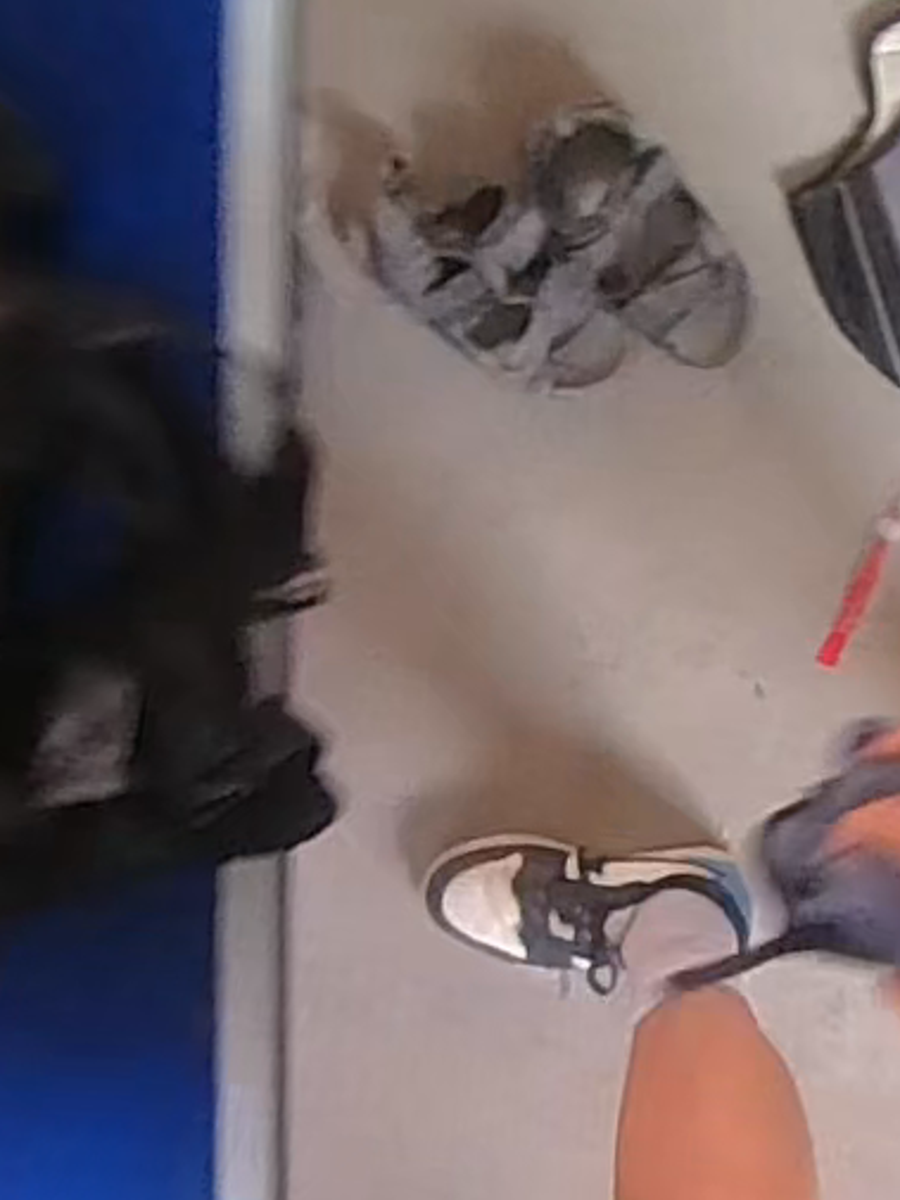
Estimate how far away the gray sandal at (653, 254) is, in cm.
114.1
